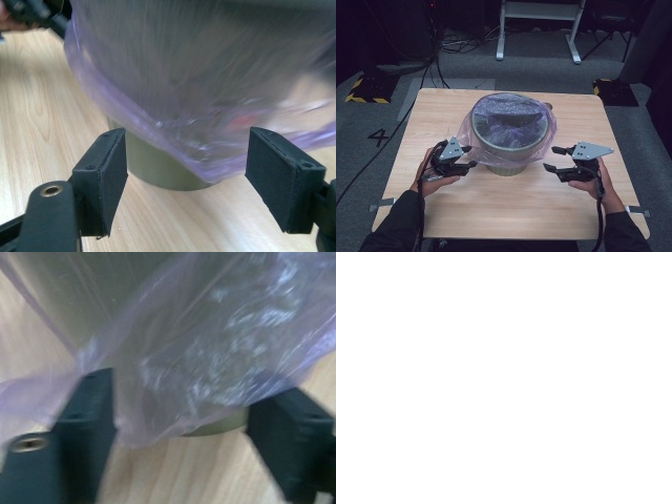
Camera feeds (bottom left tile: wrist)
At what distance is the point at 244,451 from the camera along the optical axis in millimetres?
189

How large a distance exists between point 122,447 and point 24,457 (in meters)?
0.137

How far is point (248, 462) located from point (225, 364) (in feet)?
0.367

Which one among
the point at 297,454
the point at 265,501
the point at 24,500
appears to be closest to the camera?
the point at 24,500

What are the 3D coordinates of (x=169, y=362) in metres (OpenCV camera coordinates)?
(0.000, -0.005, 0.099)

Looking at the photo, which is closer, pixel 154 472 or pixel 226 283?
pixel 226 283

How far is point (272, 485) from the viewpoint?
0.572 feet

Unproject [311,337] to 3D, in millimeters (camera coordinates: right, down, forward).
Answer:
(41, -11, 87)

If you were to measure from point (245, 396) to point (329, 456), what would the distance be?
0.027 m

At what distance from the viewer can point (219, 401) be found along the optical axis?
3.79 inches

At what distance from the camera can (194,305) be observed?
89mm

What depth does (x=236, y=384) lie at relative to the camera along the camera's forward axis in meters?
0.093

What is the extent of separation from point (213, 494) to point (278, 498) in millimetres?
36

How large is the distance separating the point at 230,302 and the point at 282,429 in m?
0.038

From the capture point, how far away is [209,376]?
0.096 metres

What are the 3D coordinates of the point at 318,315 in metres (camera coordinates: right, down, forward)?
(0.042, -0.017, 0.086)

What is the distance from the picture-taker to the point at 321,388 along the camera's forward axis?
0.701 ft

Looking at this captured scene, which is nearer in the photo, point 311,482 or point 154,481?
point 311,482

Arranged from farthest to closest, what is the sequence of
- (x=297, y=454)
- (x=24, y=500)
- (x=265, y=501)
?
(x=265, y=501) > (x=297, y=454) > (x=24, y=500)

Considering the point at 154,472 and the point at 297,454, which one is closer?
the point at 297,454

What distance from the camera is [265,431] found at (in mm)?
94

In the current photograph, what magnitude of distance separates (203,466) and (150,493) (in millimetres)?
36

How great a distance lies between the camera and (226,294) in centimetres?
8.7
